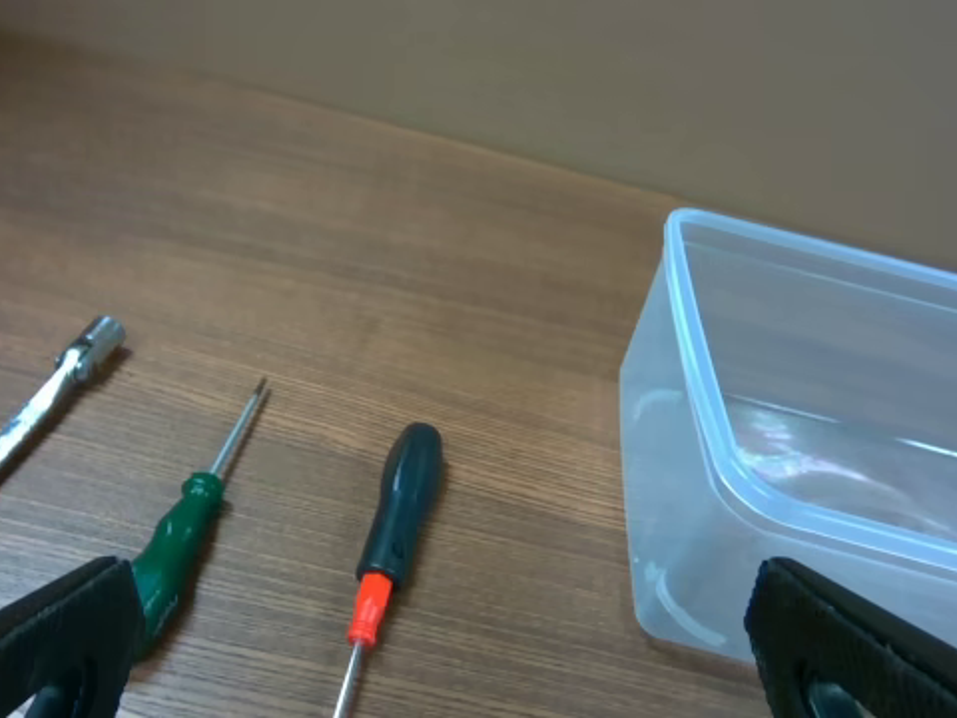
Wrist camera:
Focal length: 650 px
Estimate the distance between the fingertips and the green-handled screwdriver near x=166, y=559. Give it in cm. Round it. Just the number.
16
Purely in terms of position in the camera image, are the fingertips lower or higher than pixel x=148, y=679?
higher
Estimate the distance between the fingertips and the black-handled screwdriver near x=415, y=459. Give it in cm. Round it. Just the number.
17
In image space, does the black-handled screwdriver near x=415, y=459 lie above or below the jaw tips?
above
